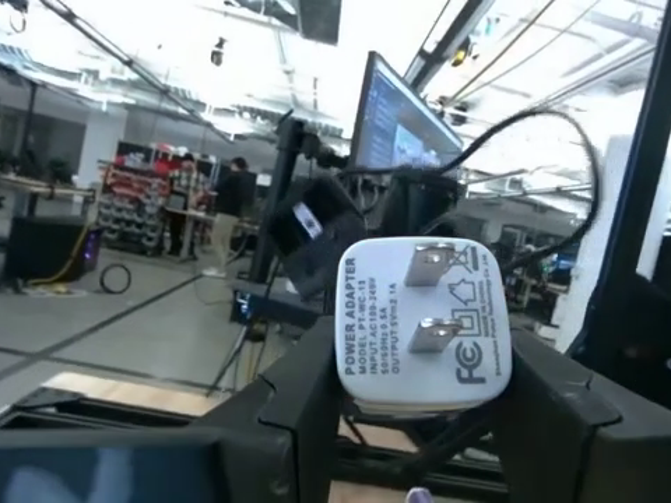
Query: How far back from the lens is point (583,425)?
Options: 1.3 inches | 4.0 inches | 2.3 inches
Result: 2.3 inches
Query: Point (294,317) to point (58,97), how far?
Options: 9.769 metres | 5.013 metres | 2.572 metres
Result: 5.013 metres
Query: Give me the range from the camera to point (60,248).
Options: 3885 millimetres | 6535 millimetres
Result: 3885 millimetres
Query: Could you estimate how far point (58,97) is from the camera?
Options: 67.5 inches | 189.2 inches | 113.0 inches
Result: 189.2 inches
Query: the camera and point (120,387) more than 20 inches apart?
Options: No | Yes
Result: Yes
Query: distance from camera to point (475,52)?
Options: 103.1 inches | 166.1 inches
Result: 166.1 inches
